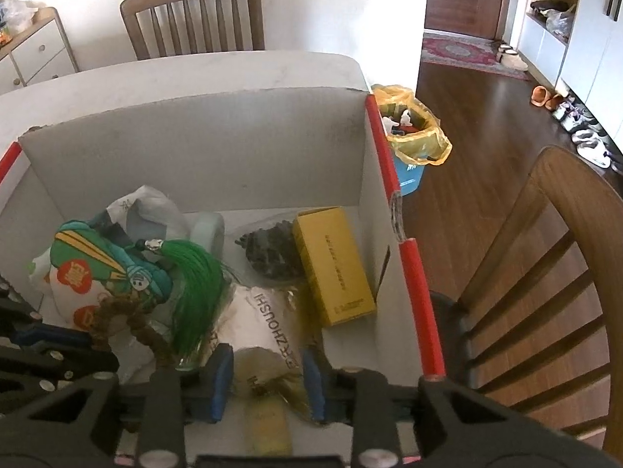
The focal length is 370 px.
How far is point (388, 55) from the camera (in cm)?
108.9
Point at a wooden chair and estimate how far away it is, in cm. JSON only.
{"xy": [193, 16], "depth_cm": 98.6}
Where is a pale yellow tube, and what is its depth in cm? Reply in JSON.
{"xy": [266, 430], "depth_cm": 20.0}
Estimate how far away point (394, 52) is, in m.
1.077
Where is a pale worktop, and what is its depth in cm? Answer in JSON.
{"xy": [178, 81], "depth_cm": 47.3}
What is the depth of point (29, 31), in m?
0.892
